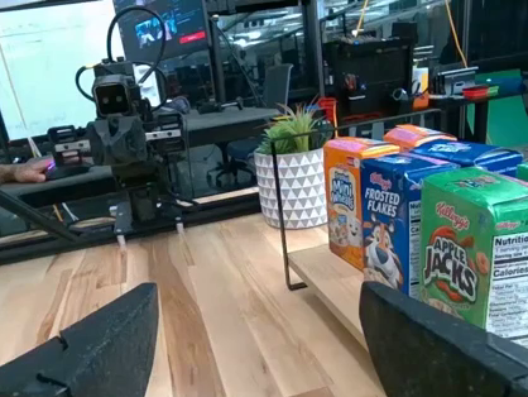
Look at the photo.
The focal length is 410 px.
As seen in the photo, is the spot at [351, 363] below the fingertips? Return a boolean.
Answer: true
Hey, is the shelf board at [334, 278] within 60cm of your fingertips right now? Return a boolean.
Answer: true
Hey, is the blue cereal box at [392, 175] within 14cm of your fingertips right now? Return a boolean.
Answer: false
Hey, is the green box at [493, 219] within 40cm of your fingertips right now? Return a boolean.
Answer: true
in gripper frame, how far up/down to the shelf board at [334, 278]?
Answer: 13.6cm down
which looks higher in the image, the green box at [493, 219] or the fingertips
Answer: the green box at [493, 219]
